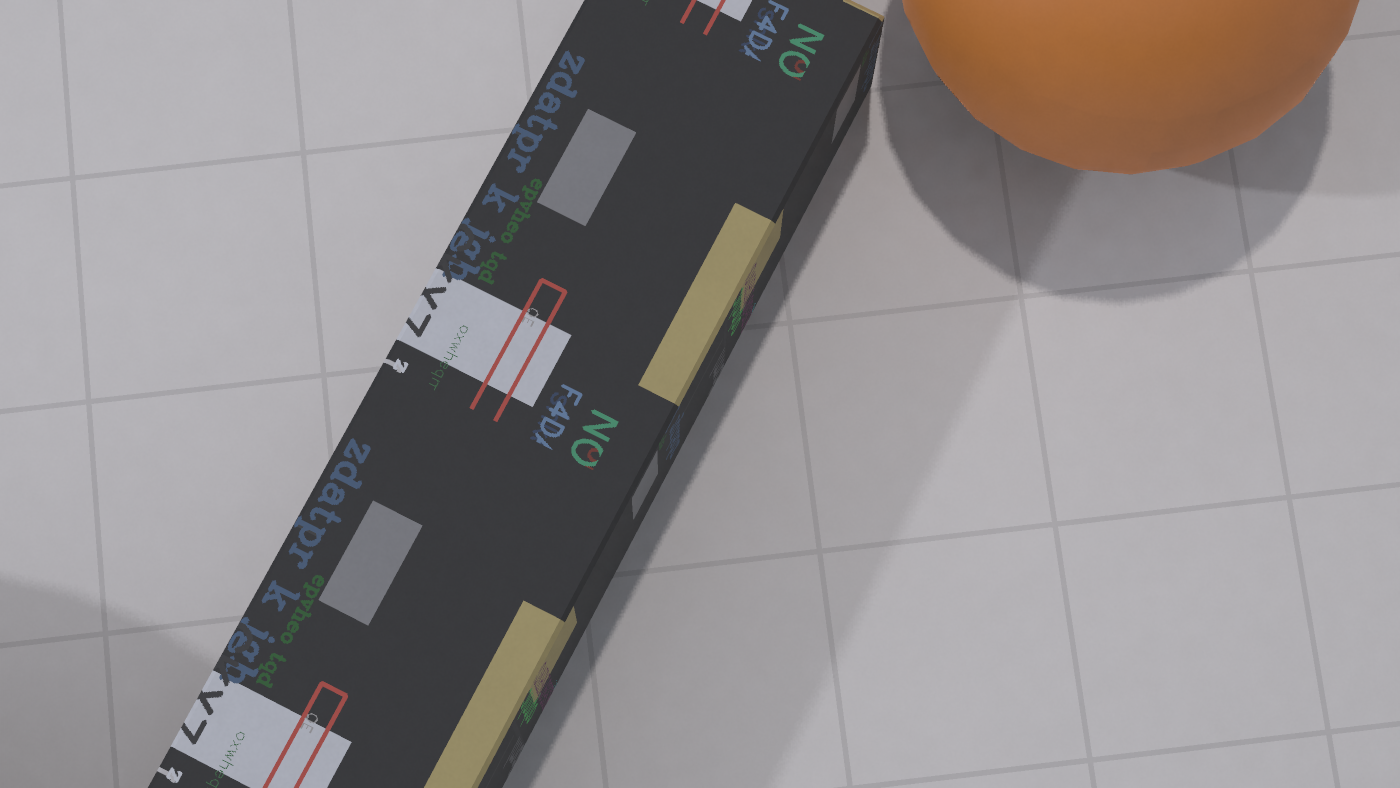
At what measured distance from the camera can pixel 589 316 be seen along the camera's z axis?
493 mm

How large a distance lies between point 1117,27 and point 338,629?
0.521 feet

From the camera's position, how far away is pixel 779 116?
0.501 metres

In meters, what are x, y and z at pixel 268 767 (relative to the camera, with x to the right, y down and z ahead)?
(-0.069, 0.060, 0.475)

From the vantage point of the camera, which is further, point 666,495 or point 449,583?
point 666,495

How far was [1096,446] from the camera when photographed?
1.726 ft

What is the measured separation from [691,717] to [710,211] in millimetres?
89

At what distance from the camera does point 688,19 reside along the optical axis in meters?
0.505

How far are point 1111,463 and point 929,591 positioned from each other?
0.040 meters

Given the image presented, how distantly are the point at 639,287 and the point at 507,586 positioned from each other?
0.180 feet

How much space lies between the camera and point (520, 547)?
48.3cm

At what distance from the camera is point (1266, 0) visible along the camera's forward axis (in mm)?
477

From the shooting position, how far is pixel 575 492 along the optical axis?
486mm

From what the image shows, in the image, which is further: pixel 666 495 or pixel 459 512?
pixel 666 495

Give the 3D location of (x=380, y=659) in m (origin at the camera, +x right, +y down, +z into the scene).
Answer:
(-0.052, 0.043, 0.479)

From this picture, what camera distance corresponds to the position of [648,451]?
487mm

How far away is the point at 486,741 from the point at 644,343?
7.1 cm

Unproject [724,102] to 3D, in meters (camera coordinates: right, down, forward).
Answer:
(0.004, -0.049, 0.502)

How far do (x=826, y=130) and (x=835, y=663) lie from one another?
0.304 feet

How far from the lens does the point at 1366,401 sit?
0.528 meters
